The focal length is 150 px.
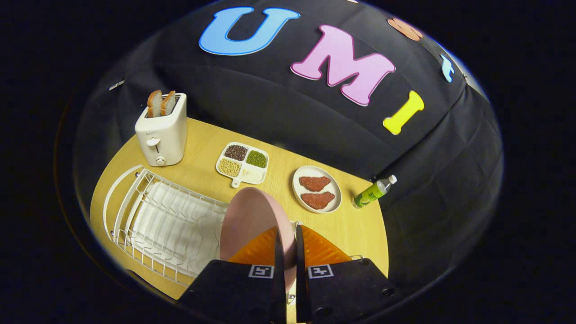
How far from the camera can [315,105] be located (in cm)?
50.4

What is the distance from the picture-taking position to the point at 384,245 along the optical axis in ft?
1.488

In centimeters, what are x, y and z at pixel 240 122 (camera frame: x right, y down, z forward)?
(-20.5, -20.9, 54.1)

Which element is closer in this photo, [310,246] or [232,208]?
[310,246]

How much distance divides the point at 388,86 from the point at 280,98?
1.470ft

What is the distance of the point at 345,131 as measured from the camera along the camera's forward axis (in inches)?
23.84

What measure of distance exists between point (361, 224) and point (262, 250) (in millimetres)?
519

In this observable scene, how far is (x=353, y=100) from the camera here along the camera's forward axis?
48.0 cm

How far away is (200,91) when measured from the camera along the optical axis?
40.1 centimetres

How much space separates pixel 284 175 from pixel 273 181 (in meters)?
0.049

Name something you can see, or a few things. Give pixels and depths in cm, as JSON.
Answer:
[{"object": "light wooden table", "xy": [198, 135], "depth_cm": 43.6}, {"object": "black cloth wall", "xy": [279, 108], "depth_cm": 50.5}]

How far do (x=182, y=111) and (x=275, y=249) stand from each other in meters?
0.411

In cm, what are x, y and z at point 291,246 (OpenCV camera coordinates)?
(0.0, 7.2, 10.2)

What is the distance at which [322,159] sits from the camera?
0.746m

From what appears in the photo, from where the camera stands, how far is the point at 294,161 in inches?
21.83

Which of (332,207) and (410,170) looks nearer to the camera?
(332,207)

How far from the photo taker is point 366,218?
520mm

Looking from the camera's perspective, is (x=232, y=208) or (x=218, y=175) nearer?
(x=232, y=208)
